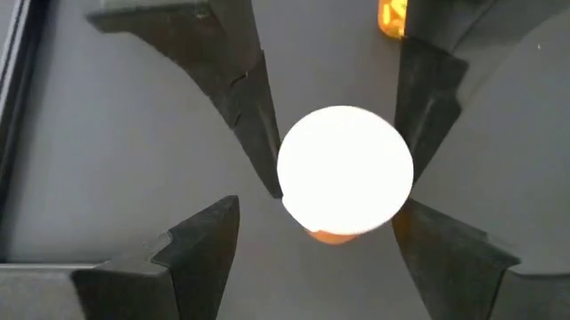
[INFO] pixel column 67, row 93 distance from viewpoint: 29 cm
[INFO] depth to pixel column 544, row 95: 20 cm
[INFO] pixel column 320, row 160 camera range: 10 cm
